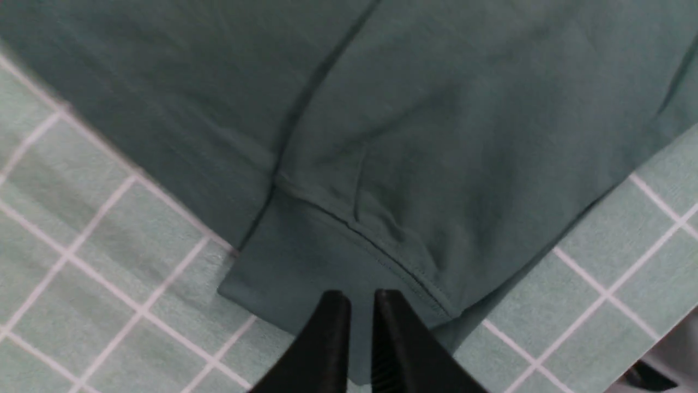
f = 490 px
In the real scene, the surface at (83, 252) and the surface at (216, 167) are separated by 6.8 centimetres, point to point.
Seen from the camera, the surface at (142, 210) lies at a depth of 21.0 centimetres.
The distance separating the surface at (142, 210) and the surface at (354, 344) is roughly 11.1 centimetres.
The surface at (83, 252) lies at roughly 21.2 centimetres from the camera.
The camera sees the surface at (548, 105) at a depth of 21.5 centimetres.
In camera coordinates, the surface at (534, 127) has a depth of 21.6 centimetres.
